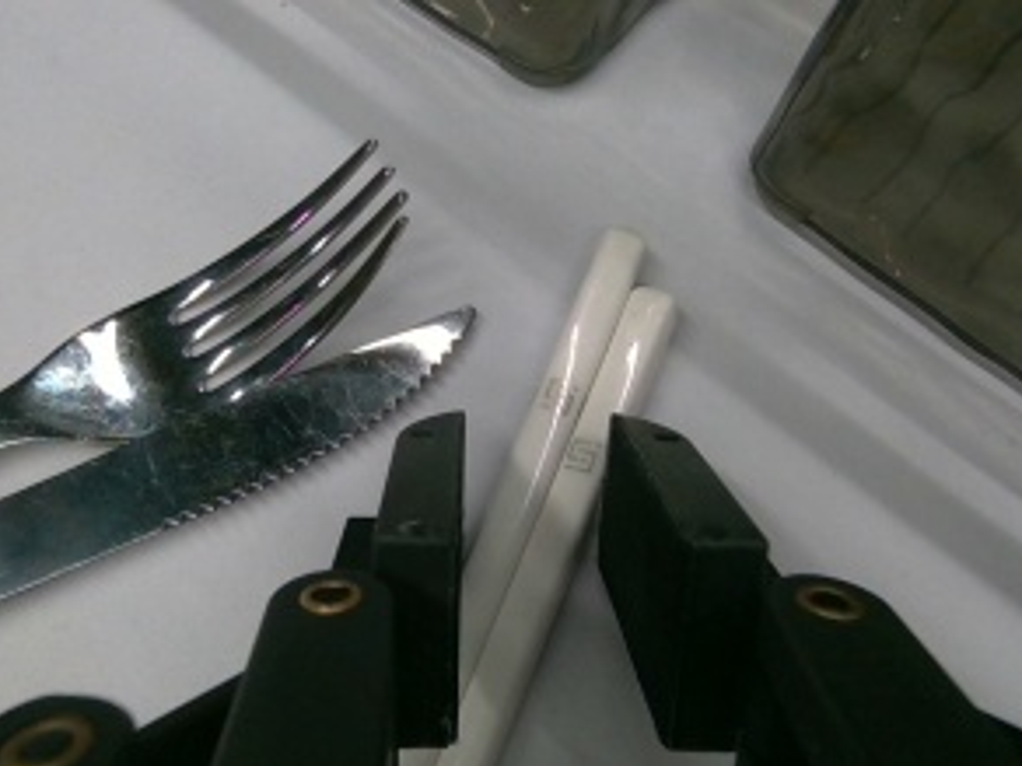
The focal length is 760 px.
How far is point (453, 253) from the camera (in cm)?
12.6
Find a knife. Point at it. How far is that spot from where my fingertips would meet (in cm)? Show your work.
Where the fingertips would meet: pixel (518, 464), depth ≈ 11.2 cm
Knife: pixel (232, 445), depth ≈ 11.1 cm
Forward = object depth - fingertip depth = 11.1 - 11.2 = -0.1 cm
Right of the fingertips ≈ -4.1 cm
Down from the fingertips ≈ -0.3 cm
Straight-line distance = √(forward² + right² + down²) = √((-0.1)² + (-4.1)² + (-0.3)²) = 4.1 cm
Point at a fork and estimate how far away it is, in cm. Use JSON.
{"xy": [208, 341], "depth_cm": 11.7}
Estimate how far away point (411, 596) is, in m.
0.07
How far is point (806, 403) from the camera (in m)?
0.12
